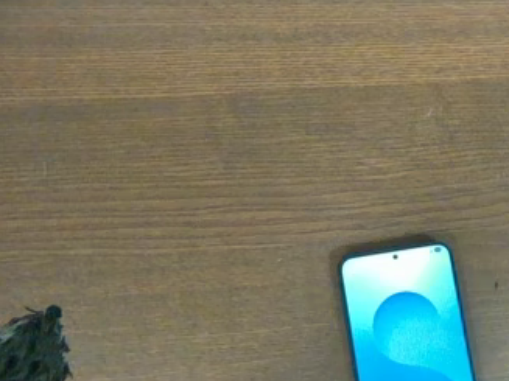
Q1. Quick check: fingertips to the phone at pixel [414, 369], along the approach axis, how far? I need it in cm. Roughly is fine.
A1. 16

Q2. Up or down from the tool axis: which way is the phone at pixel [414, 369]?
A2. down

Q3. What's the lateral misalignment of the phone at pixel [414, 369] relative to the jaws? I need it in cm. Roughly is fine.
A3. 7 right

